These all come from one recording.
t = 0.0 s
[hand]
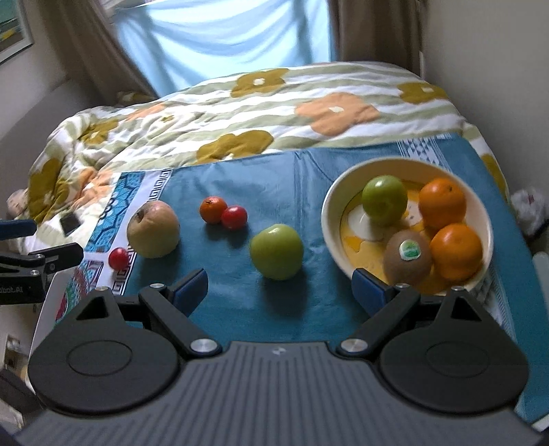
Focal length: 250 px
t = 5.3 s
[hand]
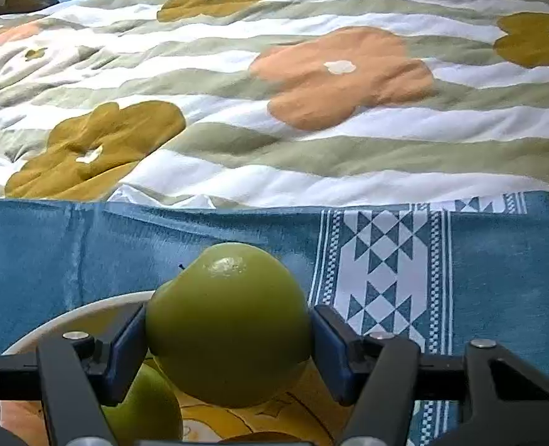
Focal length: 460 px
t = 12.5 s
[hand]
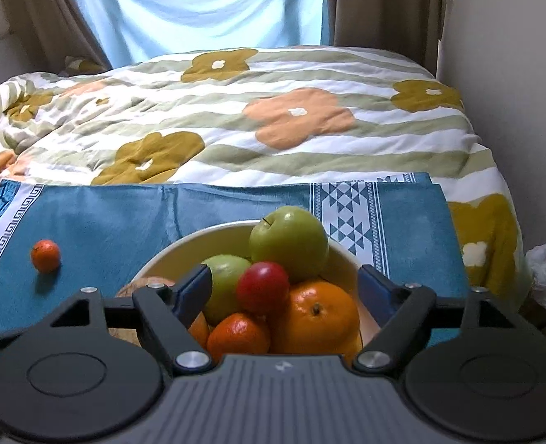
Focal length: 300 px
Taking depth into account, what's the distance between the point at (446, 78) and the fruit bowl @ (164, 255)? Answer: Roughly 128.0 cm
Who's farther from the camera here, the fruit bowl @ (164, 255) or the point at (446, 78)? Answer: The point at (446, 78)
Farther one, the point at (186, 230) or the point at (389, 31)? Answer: The point at (389, 31)
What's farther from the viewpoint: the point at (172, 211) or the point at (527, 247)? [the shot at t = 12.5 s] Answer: The point at (527, 247)
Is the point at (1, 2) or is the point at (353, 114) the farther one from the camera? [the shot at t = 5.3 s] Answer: The point at (1, 2)
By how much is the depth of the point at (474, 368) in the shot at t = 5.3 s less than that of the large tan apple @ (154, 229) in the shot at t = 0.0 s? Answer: 18.7 cm
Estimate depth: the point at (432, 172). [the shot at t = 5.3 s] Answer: Roughly 52.7 cm
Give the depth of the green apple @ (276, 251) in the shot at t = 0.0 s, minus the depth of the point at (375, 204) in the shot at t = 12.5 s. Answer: -5.5 cm
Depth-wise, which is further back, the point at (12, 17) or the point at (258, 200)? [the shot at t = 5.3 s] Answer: The point at (12, 17)
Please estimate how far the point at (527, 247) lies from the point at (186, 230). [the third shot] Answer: Roughly 84.8 cm
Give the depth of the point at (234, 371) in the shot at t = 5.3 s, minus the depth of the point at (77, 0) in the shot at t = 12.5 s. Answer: -96.4 cm
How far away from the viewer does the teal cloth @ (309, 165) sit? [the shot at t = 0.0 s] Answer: Roughly 37.4 cm
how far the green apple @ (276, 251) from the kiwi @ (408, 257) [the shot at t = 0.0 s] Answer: Roughly 12.1 cm
